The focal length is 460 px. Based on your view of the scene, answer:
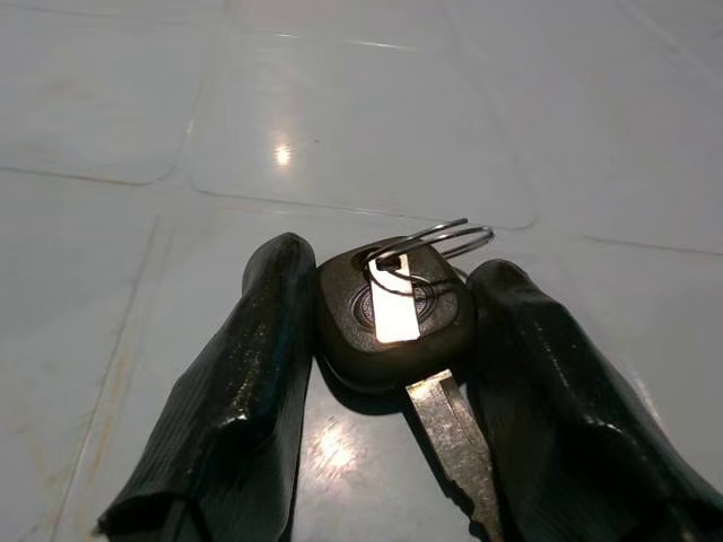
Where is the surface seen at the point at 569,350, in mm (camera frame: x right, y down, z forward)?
(31, 13, 67)

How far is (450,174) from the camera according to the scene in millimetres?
141

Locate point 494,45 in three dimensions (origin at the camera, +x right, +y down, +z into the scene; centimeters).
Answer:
(6.0, -9.9, 20.4)

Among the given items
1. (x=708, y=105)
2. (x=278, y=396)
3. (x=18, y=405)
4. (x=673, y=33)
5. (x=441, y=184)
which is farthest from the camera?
(x=673, y=33)

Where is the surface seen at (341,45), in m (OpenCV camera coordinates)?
(-0.008, -0.092, 0.191)

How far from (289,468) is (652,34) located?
0.886 feet

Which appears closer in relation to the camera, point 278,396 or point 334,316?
point 278,396

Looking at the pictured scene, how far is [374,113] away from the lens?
159 mm

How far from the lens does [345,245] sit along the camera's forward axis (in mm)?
118

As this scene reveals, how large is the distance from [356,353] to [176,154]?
0.287 feet

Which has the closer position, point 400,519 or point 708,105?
point 400,519

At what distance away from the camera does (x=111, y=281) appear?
0.104 metres

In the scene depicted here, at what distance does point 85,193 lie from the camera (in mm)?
122

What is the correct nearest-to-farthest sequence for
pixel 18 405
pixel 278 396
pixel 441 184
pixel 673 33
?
1. pixel 278 396
2. pixel 18 405
3. pixel 441 184
4. pixel 673 33

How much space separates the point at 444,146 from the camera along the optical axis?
150 mm

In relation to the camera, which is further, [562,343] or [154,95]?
[154,95]

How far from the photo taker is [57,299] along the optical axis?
0.100 metres

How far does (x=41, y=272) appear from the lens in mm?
105

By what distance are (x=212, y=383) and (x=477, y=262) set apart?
7.6 cm

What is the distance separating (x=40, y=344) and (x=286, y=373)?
60 millimetres

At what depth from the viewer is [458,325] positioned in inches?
3.61

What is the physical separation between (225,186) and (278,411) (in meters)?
0.082
